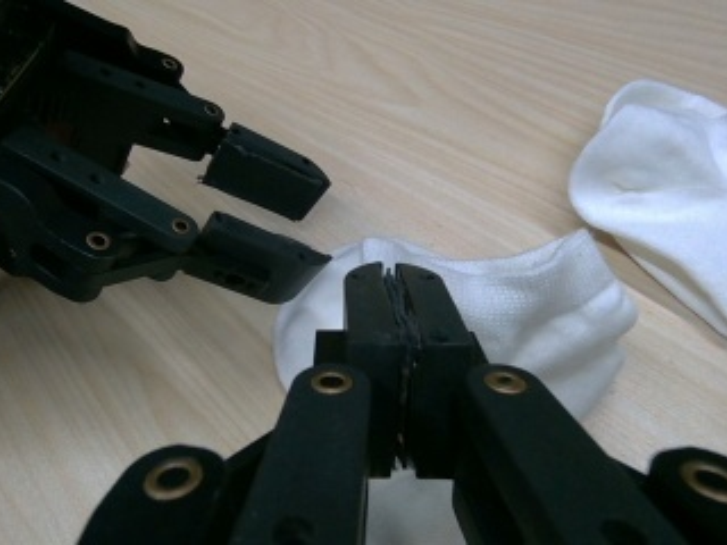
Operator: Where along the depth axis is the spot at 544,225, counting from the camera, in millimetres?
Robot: 193 mm
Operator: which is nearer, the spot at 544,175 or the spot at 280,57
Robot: The spot at 544,175
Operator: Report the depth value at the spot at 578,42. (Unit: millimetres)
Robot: 255 mm
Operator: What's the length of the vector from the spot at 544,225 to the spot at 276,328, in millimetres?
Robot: 109 mm
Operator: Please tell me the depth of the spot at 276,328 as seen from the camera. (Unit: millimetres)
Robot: 176 mm
